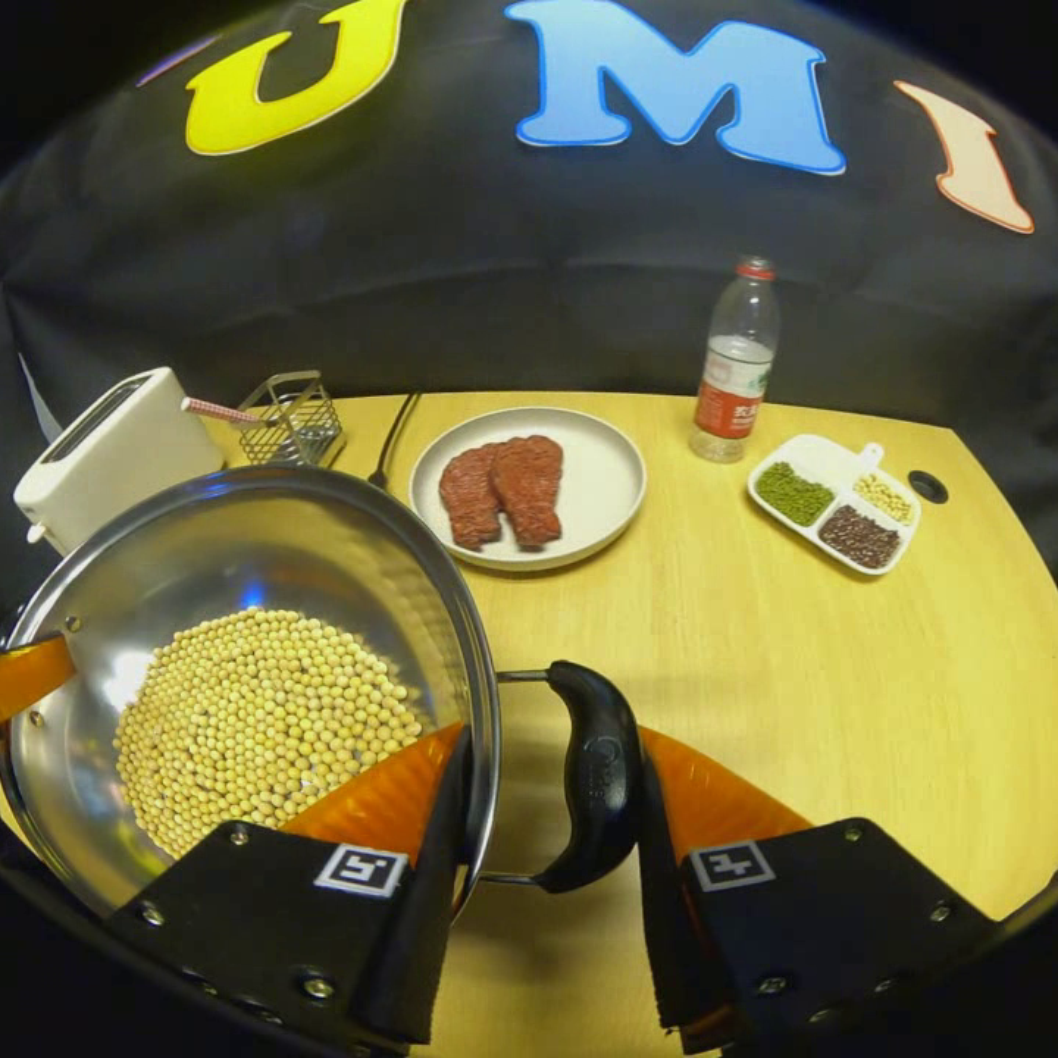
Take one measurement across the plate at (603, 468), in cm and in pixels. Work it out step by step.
Physical span: about 20.6 cm
Opposite edges: (409, 489), (644, 489)
Span in pixels = 644 - 409 = 235 px
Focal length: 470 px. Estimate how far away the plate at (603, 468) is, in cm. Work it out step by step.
Depth = focal length * physical span / span in pixels = 470 * 20.6 / 235 = 41.2 cm
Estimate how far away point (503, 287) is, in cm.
44.9
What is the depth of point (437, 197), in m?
0.355
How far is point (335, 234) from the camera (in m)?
0.378
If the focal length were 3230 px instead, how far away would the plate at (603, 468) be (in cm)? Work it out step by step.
Depth = focal length * physical span / span in pixels = 3230 * 20.6 / 235 = 283.1 cm
